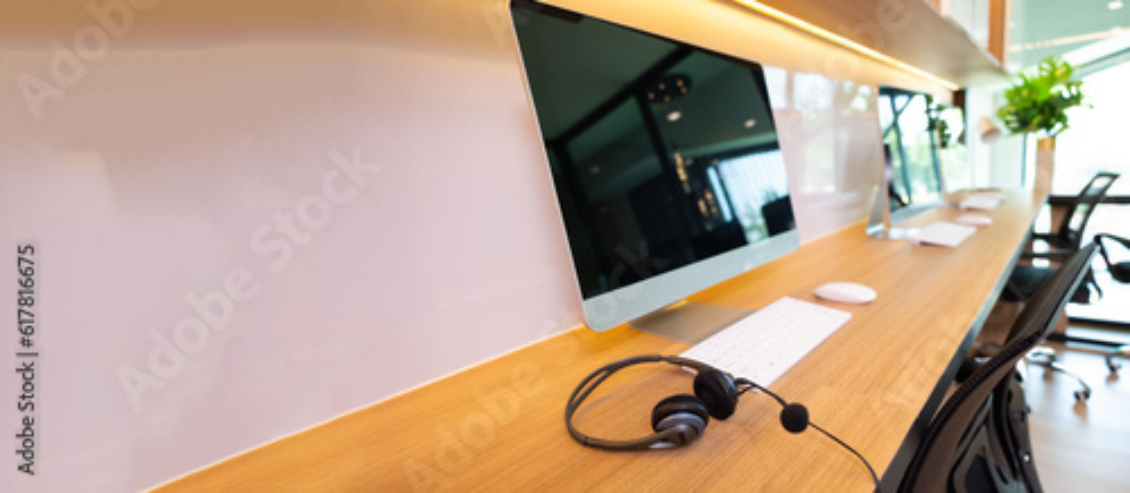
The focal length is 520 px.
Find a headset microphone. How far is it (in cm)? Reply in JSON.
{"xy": [690, 408], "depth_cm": 47.3}
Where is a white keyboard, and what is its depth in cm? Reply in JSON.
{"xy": [769, 340], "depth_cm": 58.6}
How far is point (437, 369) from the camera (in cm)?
59.9
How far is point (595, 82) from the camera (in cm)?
57.3
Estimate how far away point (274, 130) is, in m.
0.525
